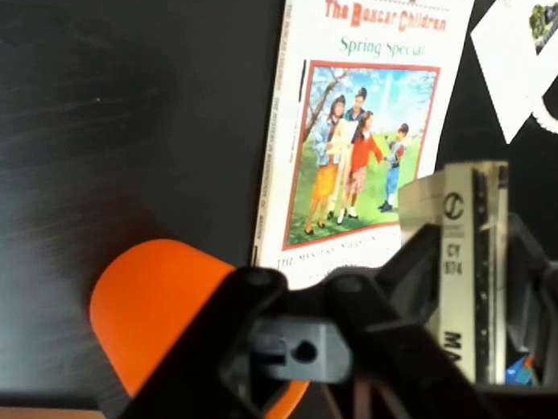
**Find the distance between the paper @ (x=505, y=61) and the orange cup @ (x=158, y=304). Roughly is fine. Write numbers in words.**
Three hundred twenty-four millimetres.

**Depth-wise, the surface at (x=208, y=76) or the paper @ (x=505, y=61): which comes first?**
The surface at (x=208, y=76).

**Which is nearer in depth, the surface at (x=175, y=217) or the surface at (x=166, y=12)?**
The surface at (x=166, y=12).

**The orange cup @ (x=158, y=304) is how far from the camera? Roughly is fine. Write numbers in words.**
Two hundred forty-eight millimetres.

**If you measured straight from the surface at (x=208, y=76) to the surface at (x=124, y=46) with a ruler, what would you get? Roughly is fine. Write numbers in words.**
Forty-two millimetres.

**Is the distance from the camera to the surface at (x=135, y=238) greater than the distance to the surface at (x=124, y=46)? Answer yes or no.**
Yes.

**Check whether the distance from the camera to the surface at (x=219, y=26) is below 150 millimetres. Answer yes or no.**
No.

